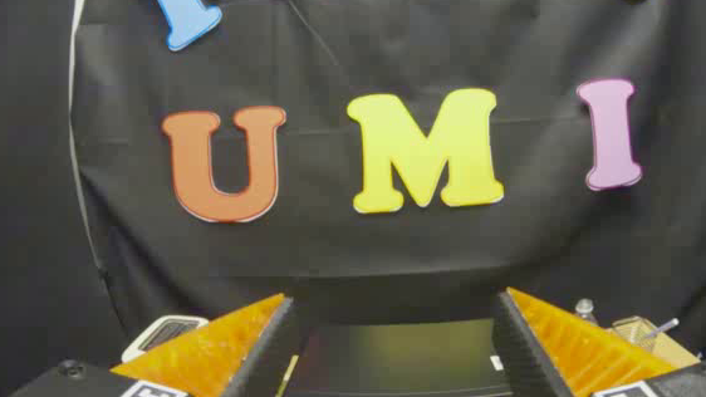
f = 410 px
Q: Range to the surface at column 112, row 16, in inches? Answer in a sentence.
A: The surface at column 112, row 16 appears at a camera distance of 36.7 inches.
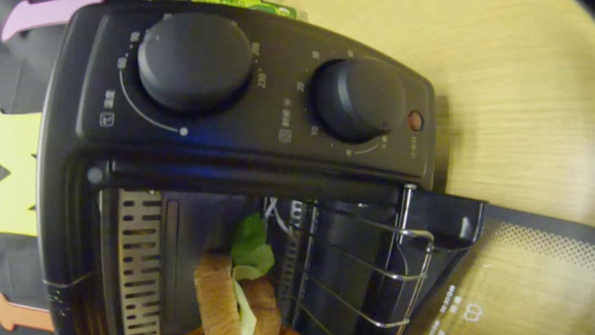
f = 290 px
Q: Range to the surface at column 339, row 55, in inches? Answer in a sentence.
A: The surface at column 339, row 55 appears at a camera distance of 3.9 inches.
